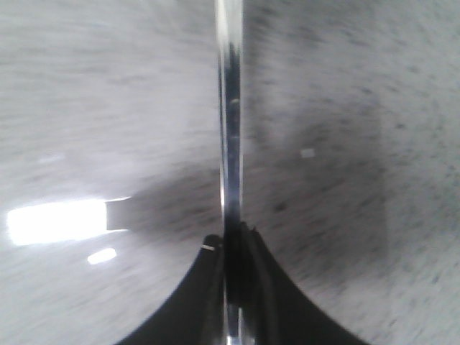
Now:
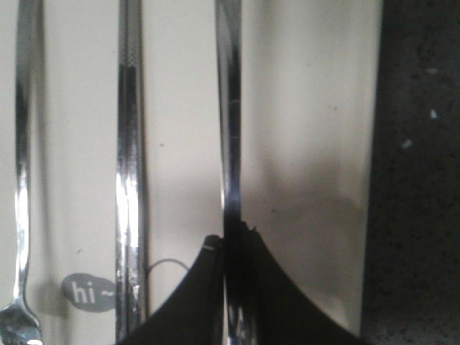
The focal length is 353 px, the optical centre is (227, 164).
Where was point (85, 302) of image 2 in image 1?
out of view
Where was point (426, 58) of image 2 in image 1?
out of view
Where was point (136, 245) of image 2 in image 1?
out of view
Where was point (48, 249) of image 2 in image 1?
out of view
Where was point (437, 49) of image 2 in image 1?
out of view
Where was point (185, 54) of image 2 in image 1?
out of view
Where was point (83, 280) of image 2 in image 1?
out of view
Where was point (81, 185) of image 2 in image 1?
out of view
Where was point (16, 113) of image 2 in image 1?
out of view
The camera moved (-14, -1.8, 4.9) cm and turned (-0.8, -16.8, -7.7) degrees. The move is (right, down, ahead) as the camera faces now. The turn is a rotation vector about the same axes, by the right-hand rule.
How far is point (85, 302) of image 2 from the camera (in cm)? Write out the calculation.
In image 1: out of view, so can't triangulate
Depth by eye ≈ 16.3 cm
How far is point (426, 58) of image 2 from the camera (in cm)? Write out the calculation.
In image 1: out of view, so can't triangulate
Depth by eye ≈ 11.5 cm
